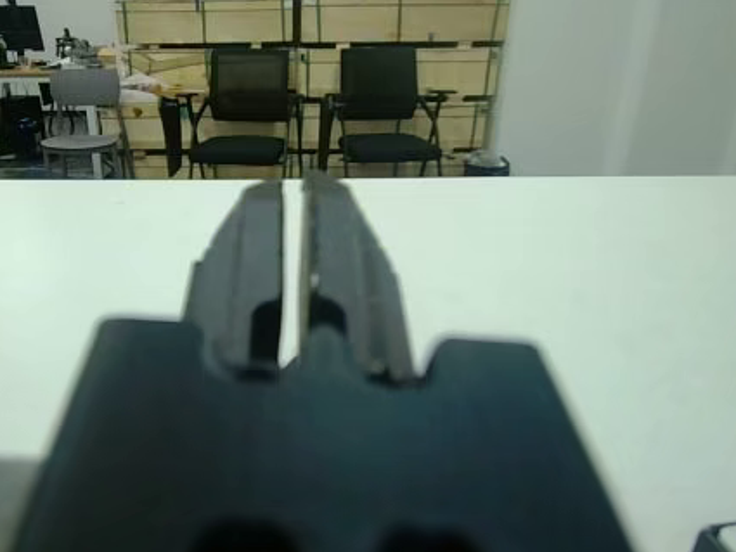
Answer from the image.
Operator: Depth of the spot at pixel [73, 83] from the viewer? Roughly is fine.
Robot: 200 centimetres
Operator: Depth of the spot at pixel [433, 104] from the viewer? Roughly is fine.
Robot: 254 centimetres
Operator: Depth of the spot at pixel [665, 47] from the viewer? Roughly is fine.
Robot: 238 centimetres
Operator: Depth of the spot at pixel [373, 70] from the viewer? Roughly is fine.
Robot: 234 centimetres
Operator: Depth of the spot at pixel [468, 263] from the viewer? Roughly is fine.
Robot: 45 centimetres
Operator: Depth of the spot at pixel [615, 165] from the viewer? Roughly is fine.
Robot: 263 centimetres
